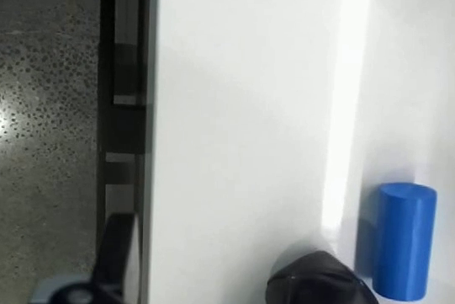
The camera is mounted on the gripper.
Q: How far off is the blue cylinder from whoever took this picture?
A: It's about 34.9 cm away.
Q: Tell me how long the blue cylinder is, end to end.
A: 6.9 cm end to end.
